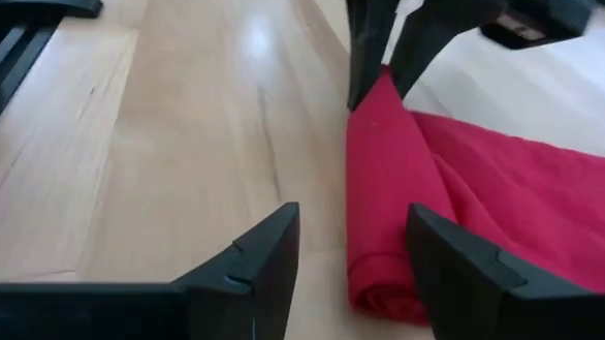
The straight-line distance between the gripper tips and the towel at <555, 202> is 12.8 centimetres.
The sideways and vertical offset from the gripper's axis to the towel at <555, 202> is 11.0 centimetres right and 2.8 centimetres down.
